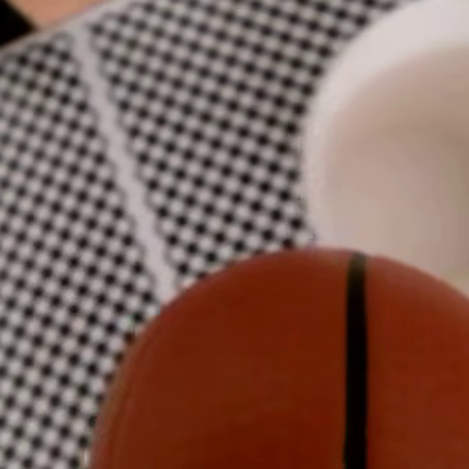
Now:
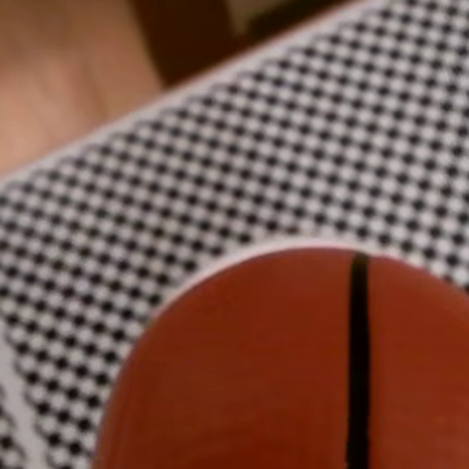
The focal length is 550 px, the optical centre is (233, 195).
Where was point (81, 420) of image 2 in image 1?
[198, 225]
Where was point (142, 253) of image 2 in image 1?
[260, 75]
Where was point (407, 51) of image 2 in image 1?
out of view
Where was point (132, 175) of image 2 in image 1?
out of view
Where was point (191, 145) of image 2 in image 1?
out of view
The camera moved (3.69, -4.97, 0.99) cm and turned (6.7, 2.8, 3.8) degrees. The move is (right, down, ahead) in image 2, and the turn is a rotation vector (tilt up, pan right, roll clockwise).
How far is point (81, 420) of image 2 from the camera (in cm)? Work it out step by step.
Same point in image 1: (198, 225)
Lens distortion: small
Corrected for the turn = (198, 225) rotated by (-6.7, -2.8, -3.8) degrees = (174, 294)
Parallax in y = 294 − 420 = -126 px
Pixels from centre = 294 − 195 = 99 px
Depth = (focal length × move down − pixels from centre × move ahead) / parallax = (550 × (-4.97) − 99 × 0.99) / (-126) = (-2733.5 − 98.01) / (-126) = -2831.51 / (-126) = 22.5 cm
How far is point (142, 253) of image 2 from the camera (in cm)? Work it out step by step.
Same point in image 1: (260, 75)
Lens distortion: small
Corrected for the turn = (260, 75) rotated by (-6.7, -2.8, -3.8) degrees = (227, 140)
Parallax in y = 140 − 253 = -113 px
Pixels from centre = 140 − 195 = -55 px
Depth = (focal length × move down − pixels from centre × move ahead) / parallax = (550 × (-4.97) − (-55) × 0.99) / (-113) = (-2733.5 − (-54.45)) / (-113) = -2679.05 / (-113) = 23.7 cm
